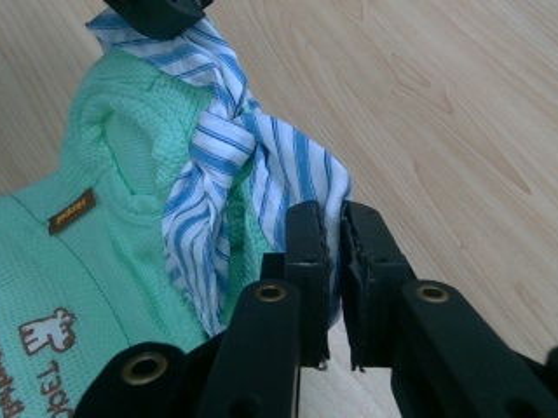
Measured from the camera, pixel [210, 140] is 0.100 meters away.
The cloth located at [60, 279] has a depth from the camera of 0.199 meters.
From the lens, pixel [201, 122] is about 0.101 meters away.
Measured in 3D, the distance from pixel [368, 195] to the cloth located at [60, 279] is 0.173 meters.
Between pixel [82, 314] and pixel [121, 115], the one closer to the camera is pixel [121, 115].
Seen from the camera, pixel [368, 195] lies at a depth of 0.224 meters.
Of the pair pixel [299, 188] and pixel [438, 305], the one farther out is pixel [299, 188].
